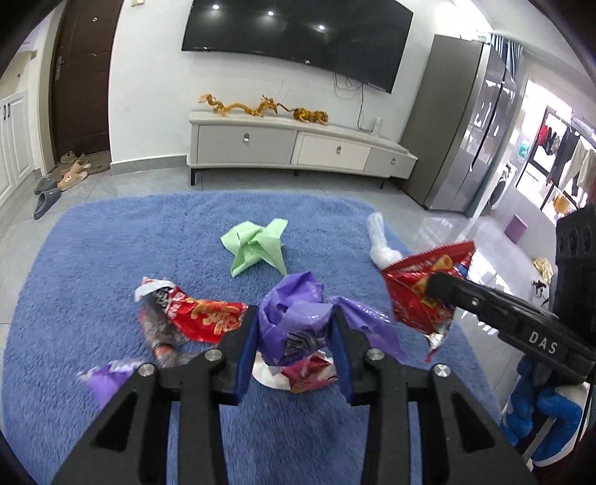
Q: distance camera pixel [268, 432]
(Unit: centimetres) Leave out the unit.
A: 13.3
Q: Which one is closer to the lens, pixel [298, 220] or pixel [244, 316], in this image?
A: pixel [244, 316]
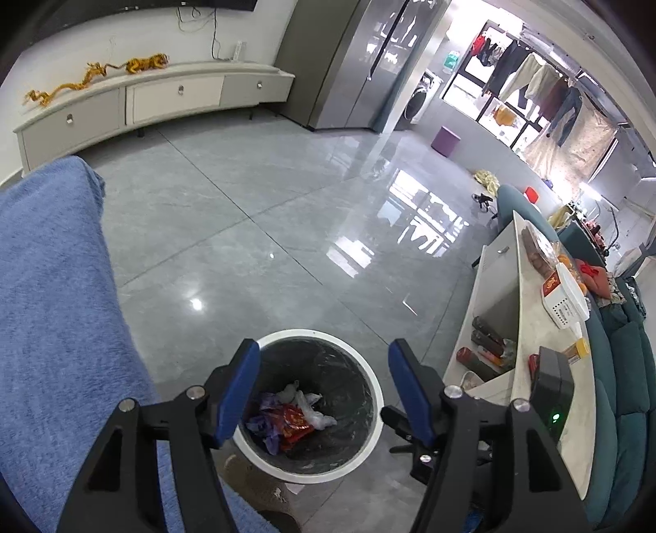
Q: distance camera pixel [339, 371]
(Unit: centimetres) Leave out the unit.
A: 43.5
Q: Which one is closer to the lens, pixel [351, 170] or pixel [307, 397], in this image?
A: pixel [307, 397]
